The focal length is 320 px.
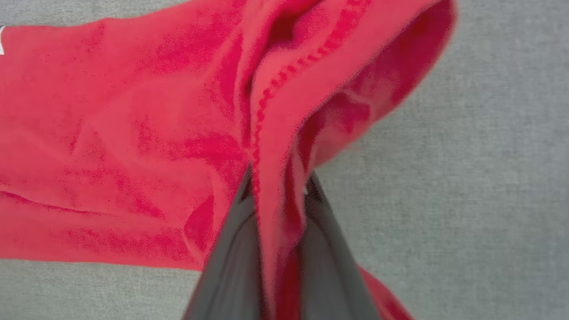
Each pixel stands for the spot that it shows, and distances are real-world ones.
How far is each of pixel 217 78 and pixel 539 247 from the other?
0.165 meters

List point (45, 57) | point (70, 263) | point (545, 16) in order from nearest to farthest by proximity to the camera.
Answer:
point (545, 16)
point (45, 57)
point (70, 263)

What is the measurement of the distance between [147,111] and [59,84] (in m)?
0.058

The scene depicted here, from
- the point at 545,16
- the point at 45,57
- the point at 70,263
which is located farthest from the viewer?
the point at 70,263

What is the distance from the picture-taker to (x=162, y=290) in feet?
0.580

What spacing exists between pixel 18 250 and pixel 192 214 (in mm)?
121

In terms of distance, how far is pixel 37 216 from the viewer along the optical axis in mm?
173

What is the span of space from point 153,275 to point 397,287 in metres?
0.129

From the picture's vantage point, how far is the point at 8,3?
174mm

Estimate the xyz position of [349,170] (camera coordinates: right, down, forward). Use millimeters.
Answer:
(31, 5, 152)

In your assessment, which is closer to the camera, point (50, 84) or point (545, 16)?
point (545, 16)

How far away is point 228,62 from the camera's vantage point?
13.9 cm

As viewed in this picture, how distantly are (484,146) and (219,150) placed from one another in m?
0.122

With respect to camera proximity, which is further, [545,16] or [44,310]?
[44,310]

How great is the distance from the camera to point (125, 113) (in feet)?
0.500

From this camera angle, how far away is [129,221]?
0.543 feet

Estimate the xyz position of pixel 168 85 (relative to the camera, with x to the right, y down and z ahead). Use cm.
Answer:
(-5.7, -3.6, 14.9)

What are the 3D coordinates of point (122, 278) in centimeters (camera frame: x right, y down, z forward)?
(-9.3, 6.8, 18.0)

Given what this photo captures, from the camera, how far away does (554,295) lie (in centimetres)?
14.7

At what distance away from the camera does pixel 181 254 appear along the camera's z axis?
164 millimetres

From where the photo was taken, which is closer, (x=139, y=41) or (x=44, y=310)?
(x=139, y=41)

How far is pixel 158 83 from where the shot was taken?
0.150 metres

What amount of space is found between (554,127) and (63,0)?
0.860 feet
